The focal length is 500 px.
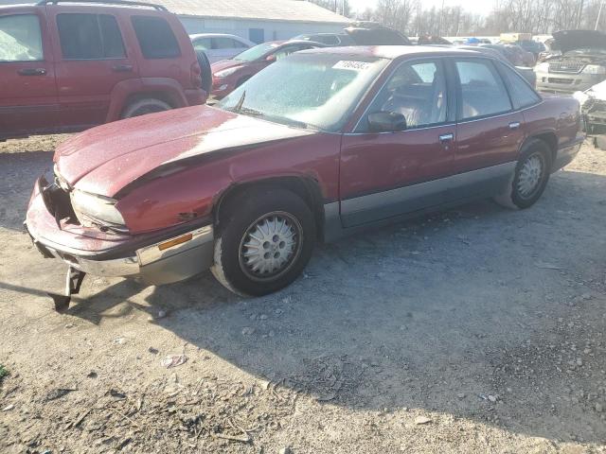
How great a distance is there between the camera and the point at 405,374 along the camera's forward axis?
2828mm

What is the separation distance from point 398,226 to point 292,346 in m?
2.22

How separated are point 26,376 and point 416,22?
261 ft

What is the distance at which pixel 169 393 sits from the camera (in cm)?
263

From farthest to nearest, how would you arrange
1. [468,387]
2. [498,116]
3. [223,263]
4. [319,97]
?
[498,116]
[319,97]
[223,263]
[468,387]

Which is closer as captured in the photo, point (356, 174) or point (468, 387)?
point (468, 387)

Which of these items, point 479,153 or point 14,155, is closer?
point 479,153

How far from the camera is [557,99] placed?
5.50 meters

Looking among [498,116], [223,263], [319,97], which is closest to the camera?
[223,263]

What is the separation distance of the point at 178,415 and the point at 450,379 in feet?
4.86

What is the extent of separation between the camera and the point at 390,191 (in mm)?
4008

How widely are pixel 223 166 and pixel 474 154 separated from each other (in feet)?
8.39

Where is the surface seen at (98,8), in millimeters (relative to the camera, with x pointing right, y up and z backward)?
(-2704, 2891, -6566)

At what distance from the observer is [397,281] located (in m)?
3.84

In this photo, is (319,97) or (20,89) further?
(20,89)

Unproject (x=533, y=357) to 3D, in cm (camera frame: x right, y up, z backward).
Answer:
(138, -79, -299)

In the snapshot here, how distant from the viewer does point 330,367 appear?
2859 millimetres

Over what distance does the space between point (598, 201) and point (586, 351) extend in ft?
10.9

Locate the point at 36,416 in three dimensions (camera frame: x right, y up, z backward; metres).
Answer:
(-1.31, -0.93, -2.45)

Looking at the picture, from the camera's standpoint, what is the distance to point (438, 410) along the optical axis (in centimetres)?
257

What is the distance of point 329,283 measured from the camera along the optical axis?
3.77m

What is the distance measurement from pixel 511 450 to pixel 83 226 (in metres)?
2.67

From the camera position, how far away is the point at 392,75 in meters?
3.95
